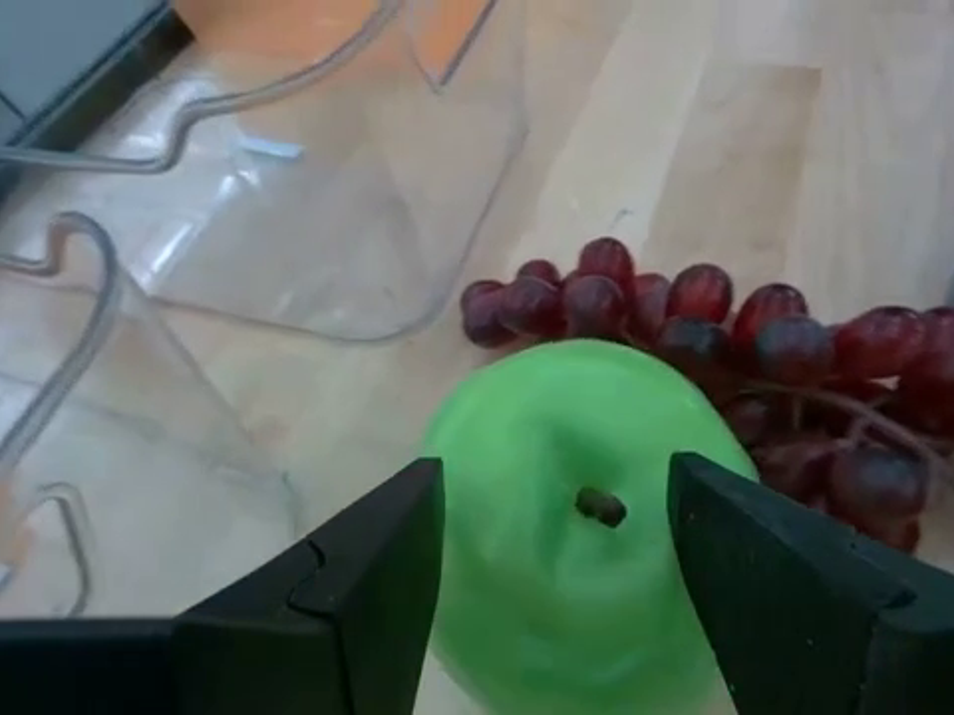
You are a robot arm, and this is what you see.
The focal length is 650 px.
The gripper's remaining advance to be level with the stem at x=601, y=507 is 0.3 inches.
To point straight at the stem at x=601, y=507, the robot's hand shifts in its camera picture down.
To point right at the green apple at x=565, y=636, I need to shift 0.1 inches right and 1.1 inches down.
